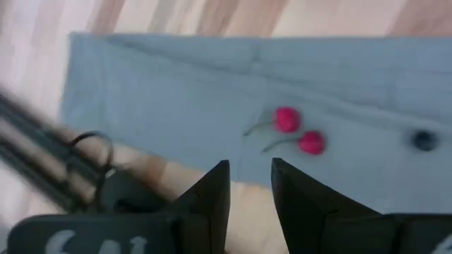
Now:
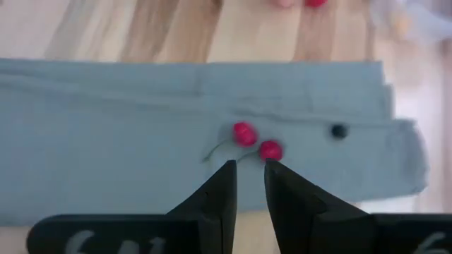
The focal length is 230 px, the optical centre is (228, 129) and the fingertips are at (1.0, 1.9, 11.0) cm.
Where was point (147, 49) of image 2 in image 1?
[219, 20]
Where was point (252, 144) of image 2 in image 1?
[292, 132]
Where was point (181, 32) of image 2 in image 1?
[252, 3]
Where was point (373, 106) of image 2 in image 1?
out of view
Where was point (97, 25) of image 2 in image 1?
[182, 1]
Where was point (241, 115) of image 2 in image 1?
[290, 100]
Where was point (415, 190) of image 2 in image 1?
out of view
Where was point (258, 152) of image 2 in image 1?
[298, 140]
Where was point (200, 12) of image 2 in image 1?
out of view
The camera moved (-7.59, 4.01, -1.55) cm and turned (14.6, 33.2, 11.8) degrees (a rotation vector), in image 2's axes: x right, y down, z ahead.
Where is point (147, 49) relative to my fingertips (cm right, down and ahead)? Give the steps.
Same point in image 1: (219, 20)
Lens distortion: small
Without the rotation = (219, 20) rotated by (-14.6, -33.2, -11.8) degrees = (51, 89)
Disparity in x = 51 - 147 = -96 px
Pixels from centre = 51 - 228 = -177 px
Depth = (focal length × move right - pixels from centre × move ahead) / disparity = (230 × (-7.59) - (-177) × (-1.55)) / (-96) = (-1745.7 - 274.35) / (-96) = -2020.05 / (-96) = 21.0 cm
Right of the camera = (x - centre x) × depth / focal length = (147 - 228) × 21.0 / 230 = -7.4 cm
Down from the camera = (y - centre y) × depth / focal length = (49 - 129) × 21.0 / 230 = -7.3 cm
From the fingertips = (right, down, depth) - fingertips = (-7.4, -7.3, 21.0) - (1.0, 1.9, 11.0) = (-8.4, -9.2, 10.0) cm
Between the fingers? no
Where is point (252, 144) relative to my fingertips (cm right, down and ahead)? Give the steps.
Same point in image 1: (292, 132)
Lens distortion: small
Without the rotation = (292, 132) rotated by (-14.6, -33.2, -11.8) degrees = (161, 194)
Disparity in x = 161 - 252 = -91 px
Pixels from centre = 161 - 228 = -67 px
Depth = (focal length × move right - pixels from centre × move ahead) / disparity = (230 × (-7.59) - (-67) × (-1.55)) / (-91) = (-1745.7 - 103.85) / (-91) = -1849.55 / (-91) = 20.3 cm
Right of the camera = (x - centre x) × depth / focal length = (252 - 228) × 20.3 / 230 = 2.1 cm
Down from the camera = (y - centre y) × depth / focal length = (144 - 129) × 20.3 / 230 = 1.3 cm
From the fingertips = (right, down, depth) - fingertips = (2.1, 1.3, 20.3) - (1.0, 1.9, 11.0) = (1.1, -0.6, 9.3) cm
Between the fingers? no
